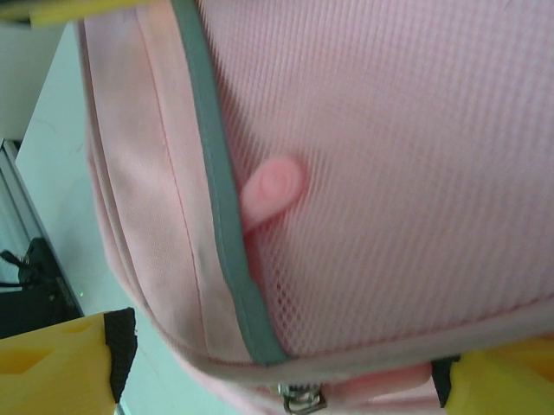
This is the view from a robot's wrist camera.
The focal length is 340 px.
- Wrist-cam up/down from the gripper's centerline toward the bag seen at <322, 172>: Up.
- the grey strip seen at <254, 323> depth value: 8.9 centimetres.
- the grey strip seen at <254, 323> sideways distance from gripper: Left: 0.7 centimetres.
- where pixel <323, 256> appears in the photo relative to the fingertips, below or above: Above.
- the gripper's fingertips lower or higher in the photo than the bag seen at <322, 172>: Lower.
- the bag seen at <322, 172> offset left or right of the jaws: Right: 1.1 centimetres.
